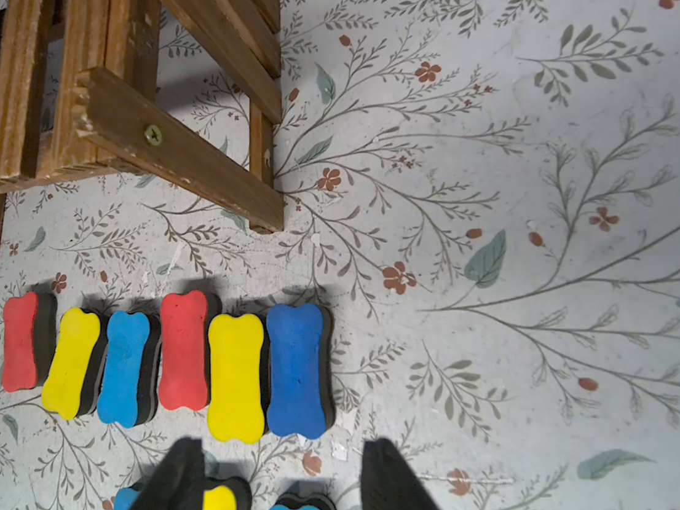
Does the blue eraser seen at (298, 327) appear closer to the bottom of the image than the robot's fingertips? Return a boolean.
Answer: False
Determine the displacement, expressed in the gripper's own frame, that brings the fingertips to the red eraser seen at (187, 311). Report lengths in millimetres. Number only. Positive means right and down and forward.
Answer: -68, 86, 162
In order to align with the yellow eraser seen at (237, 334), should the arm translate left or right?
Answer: left
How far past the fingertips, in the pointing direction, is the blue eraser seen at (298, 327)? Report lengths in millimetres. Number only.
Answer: 133
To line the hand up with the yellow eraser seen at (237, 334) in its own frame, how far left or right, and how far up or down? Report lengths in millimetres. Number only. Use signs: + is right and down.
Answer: -33, 88
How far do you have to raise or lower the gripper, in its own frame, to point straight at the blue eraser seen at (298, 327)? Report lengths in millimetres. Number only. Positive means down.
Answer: 74
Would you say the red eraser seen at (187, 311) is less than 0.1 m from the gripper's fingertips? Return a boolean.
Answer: False
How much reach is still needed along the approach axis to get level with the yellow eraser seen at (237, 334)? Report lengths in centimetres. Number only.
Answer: 14.3
